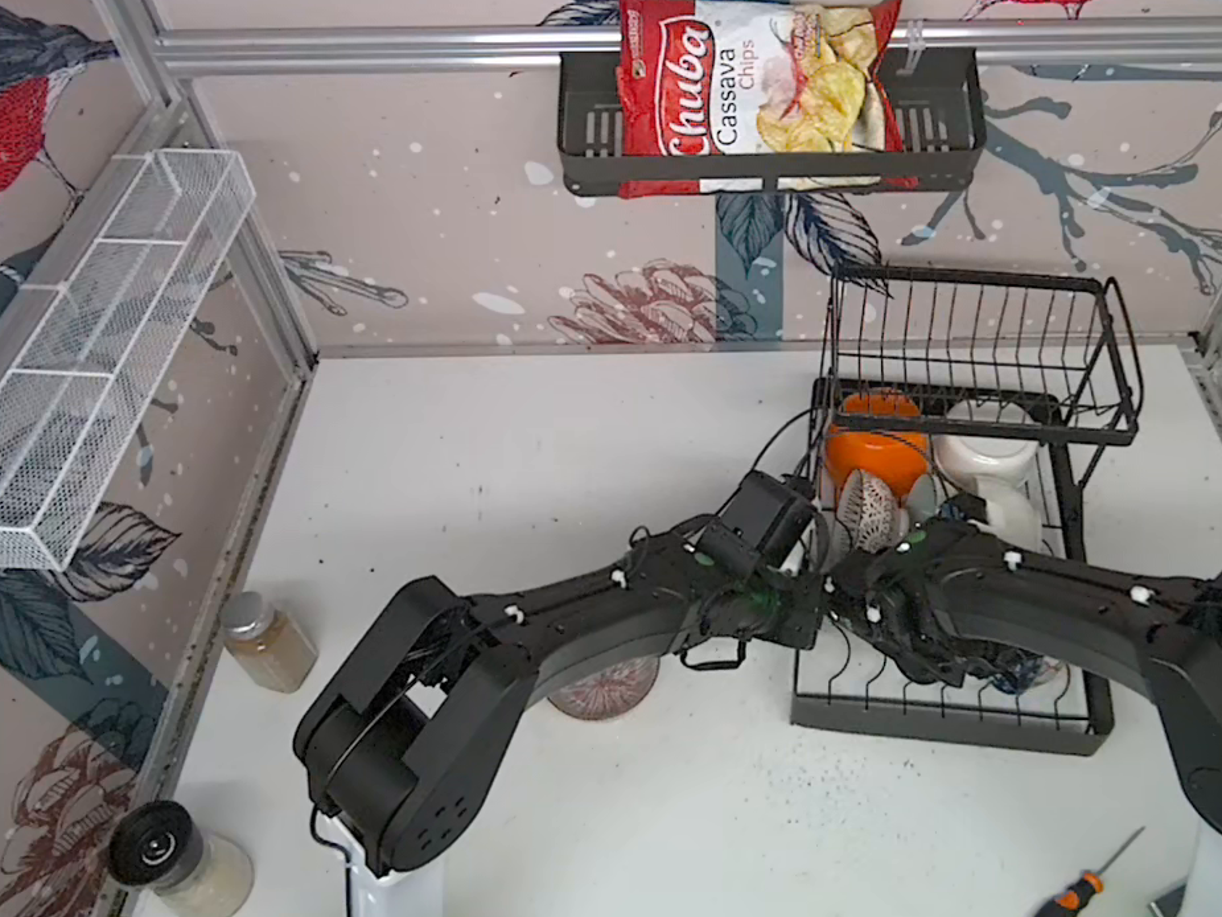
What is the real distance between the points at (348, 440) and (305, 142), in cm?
35.2
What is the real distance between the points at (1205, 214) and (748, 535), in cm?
75.3
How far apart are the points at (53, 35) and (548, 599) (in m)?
0.700
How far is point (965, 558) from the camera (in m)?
0.662
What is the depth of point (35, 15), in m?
0.806
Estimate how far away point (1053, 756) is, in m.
0.879
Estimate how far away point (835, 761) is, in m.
0.893
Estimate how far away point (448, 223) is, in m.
1.130
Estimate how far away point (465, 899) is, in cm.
82.7
